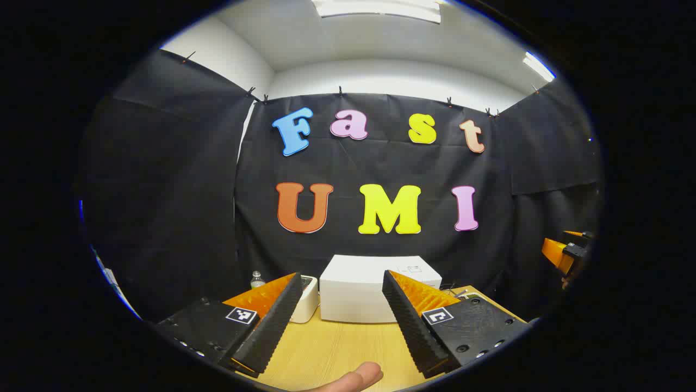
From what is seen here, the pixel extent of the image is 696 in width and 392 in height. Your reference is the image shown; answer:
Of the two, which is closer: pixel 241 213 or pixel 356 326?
pixel 356 326

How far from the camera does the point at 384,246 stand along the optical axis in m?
0.940

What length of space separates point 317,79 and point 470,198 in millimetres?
1875

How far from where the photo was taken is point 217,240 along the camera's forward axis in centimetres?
74.6

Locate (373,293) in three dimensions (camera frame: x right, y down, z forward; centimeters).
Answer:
(8.9, 34.4, 48.0)

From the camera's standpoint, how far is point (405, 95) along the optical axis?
1040 millimetres

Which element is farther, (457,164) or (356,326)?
(457,164)

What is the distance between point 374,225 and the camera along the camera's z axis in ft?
3.098

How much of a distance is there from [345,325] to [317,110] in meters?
1.324

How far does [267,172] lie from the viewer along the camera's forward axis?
0.961 metres

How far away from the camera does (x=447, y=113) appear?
3.180 ft

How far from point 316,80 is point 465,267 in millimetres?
2284

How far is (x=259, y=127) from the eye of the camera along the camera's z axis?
99.3 centimetres

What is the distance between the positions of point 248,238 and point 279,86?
1803 millimetres

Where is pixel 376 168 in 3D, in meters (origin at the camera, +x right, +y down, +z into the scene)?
(0.173, -0.195, 0.968)

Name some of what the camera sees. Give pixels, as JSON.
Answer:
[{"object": "pale yellow wooden table", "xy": [337, 348]}]

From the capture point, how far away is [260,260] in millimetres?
909

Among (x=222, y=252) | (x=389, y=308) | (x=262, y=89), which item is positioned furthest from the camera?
(x=262, y=89)
